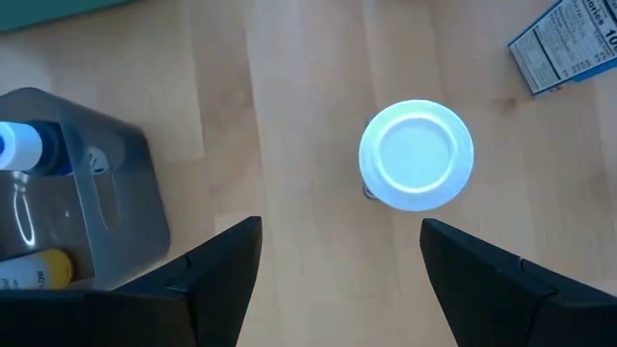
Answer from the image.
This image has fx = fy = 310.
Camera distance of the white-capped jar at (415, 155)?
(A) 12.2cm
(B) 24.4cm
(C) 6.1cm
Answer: A
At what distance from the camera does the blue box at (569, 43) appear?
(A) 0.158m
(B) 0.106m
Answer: A
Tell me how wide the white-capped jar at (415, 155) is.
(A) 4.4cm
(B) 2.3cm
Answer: A
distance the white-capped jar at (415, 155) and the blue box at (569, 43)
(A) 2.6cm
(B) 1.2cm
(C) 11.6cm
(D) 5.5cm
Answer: C
